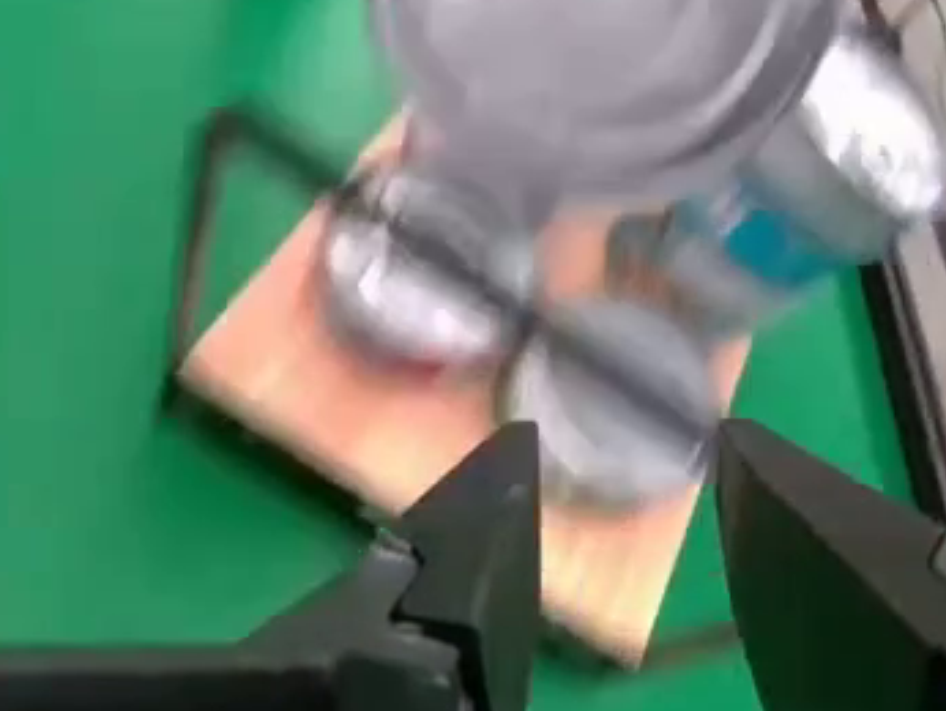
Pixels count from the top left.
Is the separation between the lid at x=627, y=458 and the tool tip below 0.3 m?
Yes.
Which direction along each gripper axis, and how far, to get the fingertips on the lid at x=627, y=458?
0.023 m to the right, then 0.105 m down, then 0.189 m forward.
